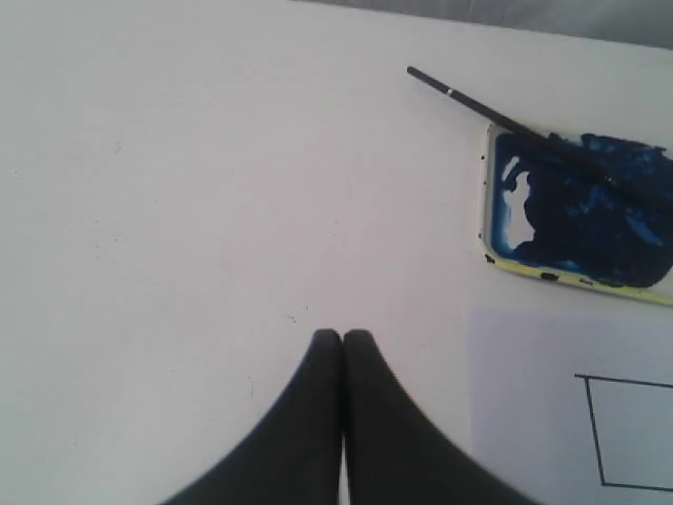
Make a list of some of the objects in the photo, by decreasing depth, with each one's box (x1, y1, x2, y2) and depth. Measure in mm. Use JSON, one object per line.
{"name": "black paintbrush", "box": [407, 66, 673, 214], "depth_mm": 551}
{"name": "blue paint tray", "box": [480, 125, 673, 305], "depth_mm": 513}
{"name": "white paper sheet", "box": [468, 309, 673, 505], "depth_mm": 413}

